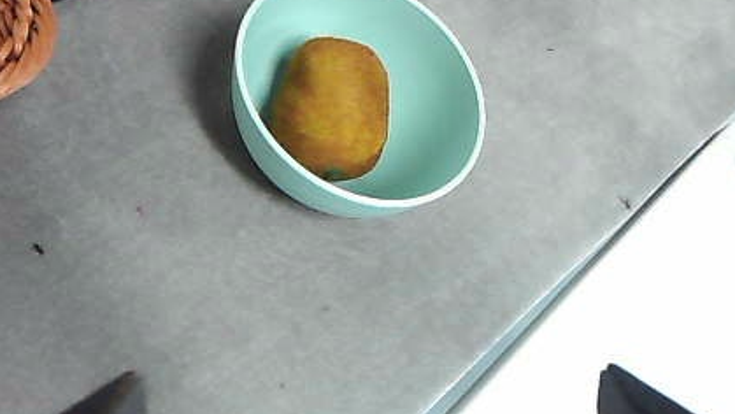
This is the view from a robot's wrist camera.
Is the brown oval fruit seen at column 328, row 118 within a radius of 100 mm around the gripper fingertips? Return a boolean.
false

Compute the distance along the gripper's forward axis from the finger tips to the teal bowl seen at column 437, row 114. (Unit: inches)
10.8

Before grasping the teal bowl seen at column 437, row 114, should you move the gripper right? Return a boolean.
true

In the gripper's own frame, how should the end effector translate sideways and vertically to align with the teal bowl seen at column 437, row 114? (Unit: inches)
right by 1.2 and down by 1.0

